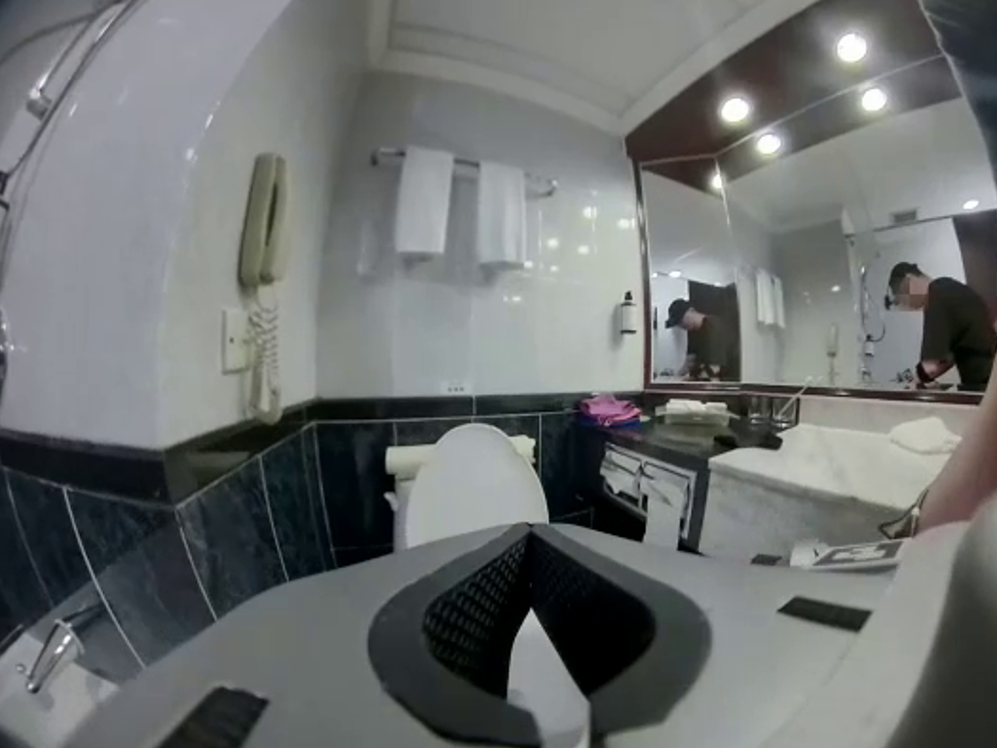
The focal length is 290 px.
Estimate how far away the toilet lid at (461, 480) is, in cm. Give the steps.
Real size ~ 29.4 cm
Opposite edges: (413, 490), (532, 467)
Size in the image = sqrt((532 - 413)**2 + (490 - 467)**2) = 121 px
Depth = focal length * real size / size in the image = 290 * 29.4 / 121 = 70.5 cm
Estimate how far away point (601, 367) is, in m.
1.052
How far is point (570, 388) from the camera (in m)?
1.005
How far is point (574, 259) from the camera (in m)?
0.991
